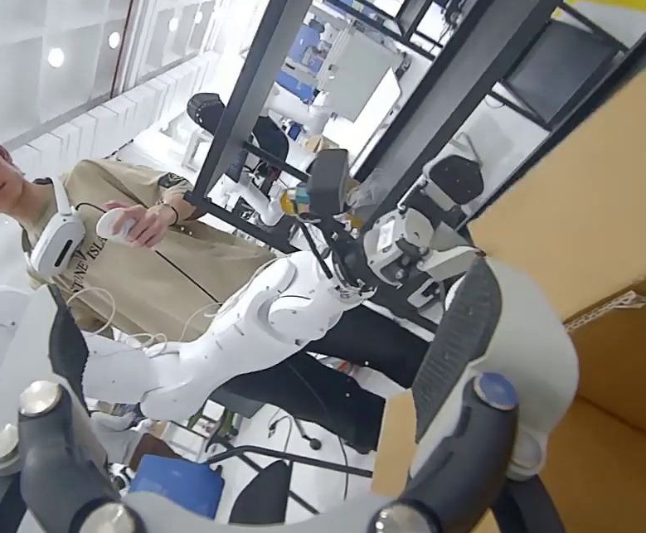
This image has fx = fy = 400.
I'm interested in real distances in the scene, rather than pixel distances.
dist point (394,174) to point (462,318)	64.0 centimeters
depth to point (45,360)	8.3 centimeters
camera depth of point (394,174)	70.8 centimeters
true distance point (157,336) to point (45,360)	81.0 centimeters
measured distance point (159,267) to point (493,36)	74.6 centimeters
